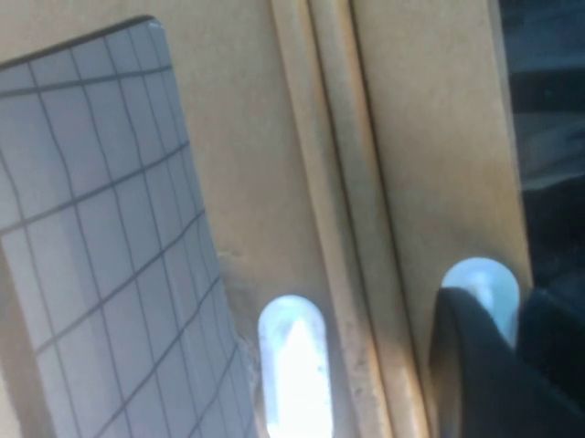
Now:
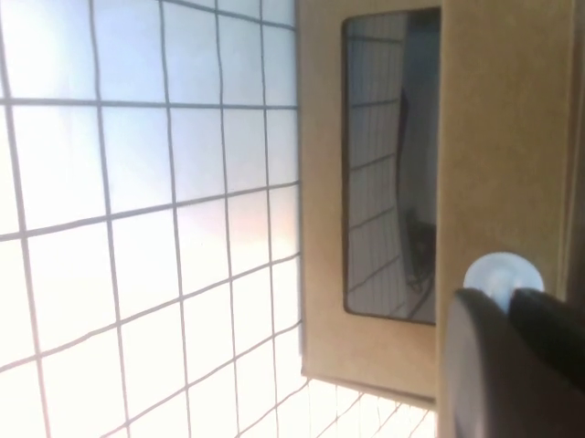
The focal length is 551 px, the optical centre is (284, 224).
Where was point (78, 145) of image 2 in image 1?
out of view
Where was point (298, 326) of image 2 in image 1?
out of view
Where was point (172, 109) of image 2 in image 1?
out of view
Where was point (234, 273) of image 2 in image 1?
out of view
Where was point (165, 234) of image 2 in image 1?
out of view
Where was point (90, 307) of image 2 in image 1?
out of view
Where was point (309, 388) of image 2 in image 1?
out of view
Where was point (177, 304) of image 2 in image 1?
out of view
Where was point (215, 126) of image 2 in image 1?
out of view
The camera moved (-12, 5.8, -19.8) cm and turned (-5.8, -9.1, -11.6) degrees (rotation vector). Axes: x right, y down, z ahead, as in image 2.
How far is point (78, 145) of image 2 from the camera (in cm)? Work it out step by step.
Same point in image 1: out of view, so can't triangulate
Estimated depth ≈ 24.3 cm
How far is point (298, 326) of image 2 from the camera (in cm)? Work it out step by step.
Same point in image 1: out of view, so can't triangulate
Estimated depth ≈ 40.5 cm
